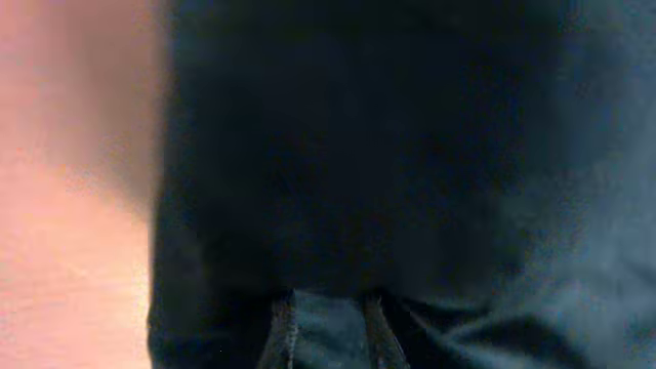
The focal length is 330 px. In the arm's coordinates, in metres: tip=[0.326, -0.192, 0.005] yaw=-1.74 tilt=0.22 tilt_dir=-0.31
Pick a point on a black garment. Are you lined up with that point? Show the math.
Black garment: at (411, 152)
Spot straight below the gripper: (326, 290)
Gap right in the image: about 0.022 m
Gap up in the image: about 0.043 m
Image right, in the arm's axes = (cos(yaw), sin(yaw)) = (cos(-1.74), sin(-1.74)) = (-0.168, -0.986)
Image up, in the arm's axes = (-sin(yaw), cos(yaw)) = (0.986, -0.168)
Move = gap right * image right + gap up * image up = 0.022 * (-0.168, -0.986) + 0.043 * (0.986, -0.168) = (0.039, -0.029) m
Target = tip + move = (0.326, -0.192) + (0.039, -0.029) = (0.365, -0.221) m
Distance to move = sqrt(0.039^2 + (-0.029)^2) = 0.049 m
Lined up (within 0.02 m)? 0.049 >= 0.02, so no
